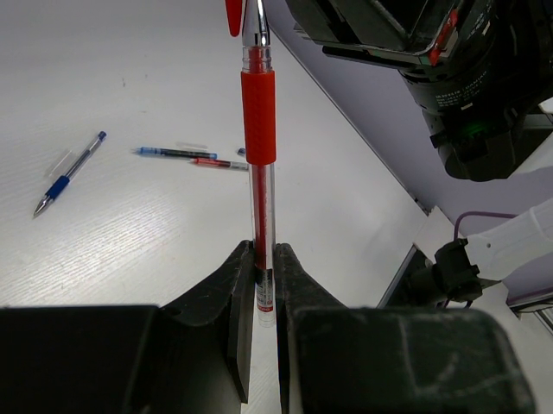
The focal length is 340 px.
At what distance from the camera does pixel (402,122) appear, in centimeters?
Around 78.4 cm.
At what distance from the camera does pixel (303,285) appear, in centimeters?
Around 9.4 cm.
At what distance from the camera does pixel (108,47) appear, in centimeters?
Around 49.9 cm.
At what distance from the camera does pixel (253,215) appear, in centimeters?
Around 12.4 cm.
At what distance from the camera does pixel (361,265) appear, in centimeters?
Around 57.4 cm.
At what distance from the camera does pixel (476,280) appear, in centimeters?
Around 49.5 cm.
